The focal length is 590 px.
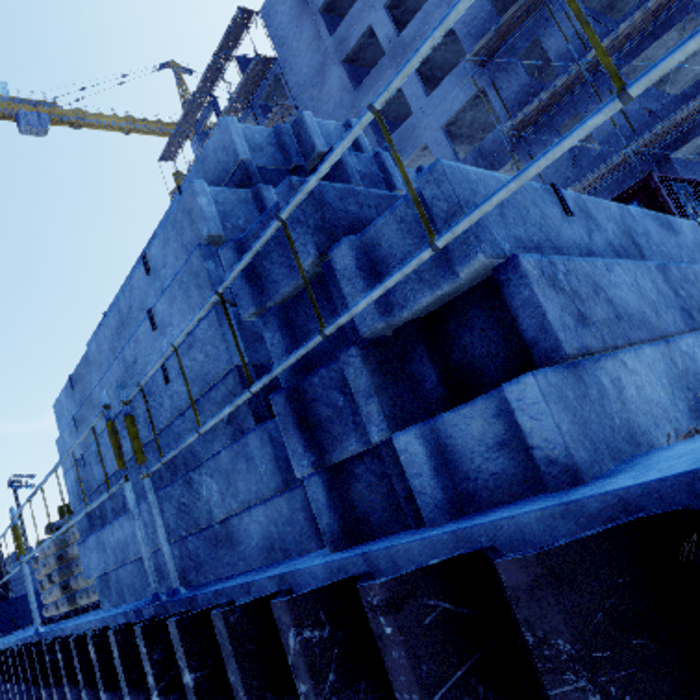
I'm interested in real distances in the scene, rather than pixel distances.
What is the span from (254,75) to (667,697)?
144 feet

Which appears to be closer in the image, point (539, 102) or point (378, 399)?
point (378, 399)

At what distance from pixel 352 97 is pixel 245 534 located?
34978mm

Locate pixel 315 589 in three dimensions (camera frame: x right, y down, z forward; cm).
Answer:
(-11, 76, 190)

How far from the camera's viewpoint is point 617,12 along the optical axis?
2768cm

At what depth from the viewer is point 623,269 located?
257 cm

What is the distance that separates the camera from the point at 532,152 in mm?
26819

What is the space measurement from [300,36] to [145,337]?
38.7 metres

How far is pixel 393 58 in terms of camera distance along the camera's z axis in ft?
105

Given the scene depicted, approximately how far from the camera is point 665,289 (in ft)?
9.37

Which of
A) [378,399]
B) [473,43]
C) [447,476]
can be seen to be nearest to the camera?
[447,476]

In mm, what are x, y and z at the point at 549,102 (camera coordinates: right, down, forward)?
(8288, -10399, 25142)

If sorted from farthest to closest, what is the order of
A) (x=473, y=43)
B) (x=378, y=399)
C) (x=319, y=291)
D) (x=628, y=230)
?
(x=473, y=43)
(x=628, y=230)
(x=319, y=291)
(x=378, y=399)

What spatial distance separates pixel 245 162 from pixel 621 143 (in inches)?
943

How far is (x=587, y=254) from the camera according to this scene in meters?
2.50

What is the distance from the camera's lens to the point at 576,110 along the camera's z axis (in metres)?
25.1

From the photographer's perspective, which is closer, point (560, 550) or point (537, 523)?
point (560, 550)

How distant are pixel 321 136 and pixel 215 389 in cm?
218

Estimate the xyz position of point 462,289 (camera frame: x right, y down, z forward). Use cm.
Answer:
(39, -22, 212)

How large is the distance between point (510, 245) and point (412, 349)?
51 cm

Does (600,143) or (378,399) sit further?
(600,143)

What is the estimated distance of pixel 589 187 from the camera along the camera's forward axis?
24.6m

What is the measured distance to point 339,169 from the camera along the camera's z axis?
437 cm
